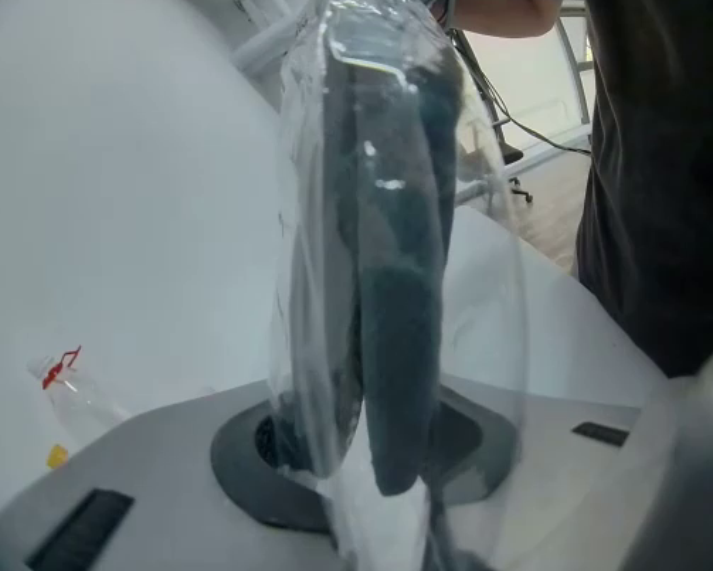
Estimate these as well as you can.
Operator: distance from the point at [244, 84] to the point at [253, 299]?
a) 111.1 cm
b) 165.8 cm
Robot: b
Operator: what depth is the point at [194, 379] at
a) 11.4 cm
b) 48.5 cm
c) 18.5 cm
d) 30.0 cm
Robot: d
Operator: Find the depth of the point at [260, 143].
a) 158.1 cm
b) 97.7 cm
c) 60.3 cm
Robot: b
Operator: How do the point at [253, 299] and the point at [244, 84] compare, which is closer to the camera?
a) the point at [244, 84]
b) the point at [253, 299]
Robot: b
Operator: How far is it from the point at [535, 305] over to the point at [194, 379]?
a) 28.7 cm
b) 52.5 cm
Robot: b
Operator: Depth of the point at [258, 295] from the viewer?
a) 235.0 cm
b) 145.0 cm
c) 55.2 cm
d) 89.5 cm
Robot: c
Operator: Need the camera-distance difference: the point at [255, 319] minus the point at [535, 305].
a) 14.4 cm
b) 27.3 cm
Robot: b
Operator: The point at [255, 319] and the point at [260, 143]: distance?
a) 102.1 cm
b) 58.6 cm
c) 177.7 cm
d) 309.2 cm
Robot: a
